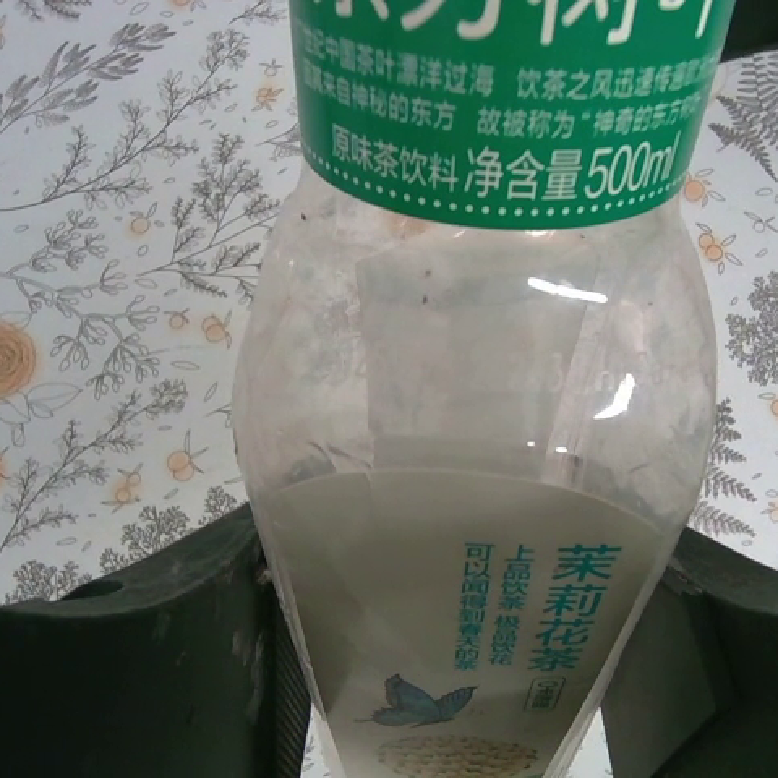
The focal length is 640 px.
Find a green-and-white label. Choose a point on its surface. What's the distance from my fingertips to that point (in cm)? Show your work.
Where the fingertips would meet: pixel (451, 470), depth ≈ 14.9 cm
Green-and-white label: pixel (504, 114), depth ≈ 5.2 cm
Ahead = object depth - fingertip depth = 5.2 - 14.9 = -9.7 cm
Right of the fingertips ≈ 0.4 cm
Down from the fingertips ≈ -4.1 cm
Distance = sqrt(ahead^2 + right^2 + down^2) = sqrt((-9.7)^2 + 0.4^2 + (-4.1)^2) = 10.5 cm
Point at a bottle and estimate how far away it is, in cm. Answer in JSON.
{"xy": [475, 396], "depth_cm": 6.5}
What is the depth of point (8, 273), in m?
0.318
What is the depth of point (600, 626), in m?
0.082
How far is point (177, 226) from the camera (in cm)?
32.7
